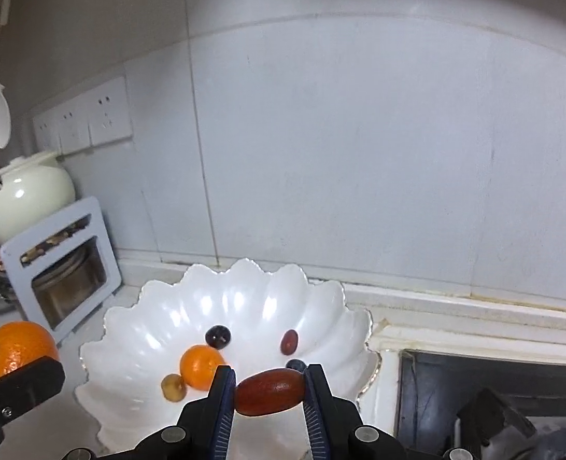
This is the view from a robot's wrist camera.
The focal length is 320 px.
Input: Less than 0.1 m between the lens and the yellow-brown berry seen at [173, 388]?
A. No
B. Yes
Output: A. No
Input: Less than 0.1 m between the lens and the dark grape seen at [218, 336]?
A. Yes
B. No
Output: B. No
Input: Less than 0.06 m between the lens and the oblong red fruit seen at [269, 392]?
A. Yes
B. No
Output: B. No
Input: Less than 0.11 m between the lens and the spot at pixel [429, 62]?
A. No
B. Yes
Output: A. No
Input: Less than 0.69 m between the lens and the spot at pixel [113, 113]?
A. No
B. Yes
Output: B. Yes
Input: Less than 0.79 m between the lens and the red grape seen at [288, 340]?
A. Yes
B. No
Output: A. Yes
